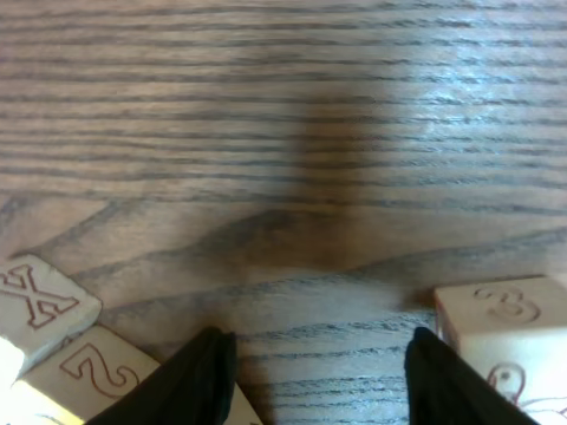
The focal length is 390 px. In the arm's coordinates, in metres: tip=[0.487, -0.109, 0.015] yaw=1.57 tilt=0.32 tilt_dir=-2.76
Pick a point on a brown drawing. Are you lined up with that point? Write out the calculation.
Brown drawing: at (13, 283)
Where the gripper would land: (311, 318)
Error right in the image ≈ -0.083 m
Error up in the image ≈ 0.011 m
Image right, in the arm's axes = (cos(yaw), sin(yaw)) = (cos(1.57), sin(1.57)) = (0.001, 1.000)
Image up, in the arm's axes = (-sin(yaw), cos(yaw)) = (-1.000, 0.001)
Move = error right * image right + error up * image up = -0.083 * (0.001, 1.000) + 0.011 * (-1.000, 0.001) = (-0.011, -0.083) m
Goal = tip + move = (0.487, -0.109) + (-0.011, -0.083) = (0.476, -0.192) m
Distance to move = sqrt((-0.011)^2 + (-0.083)^2) = 0.084 m
Lined up (within 0.02 m)? 0.084 >= 0.02, so no
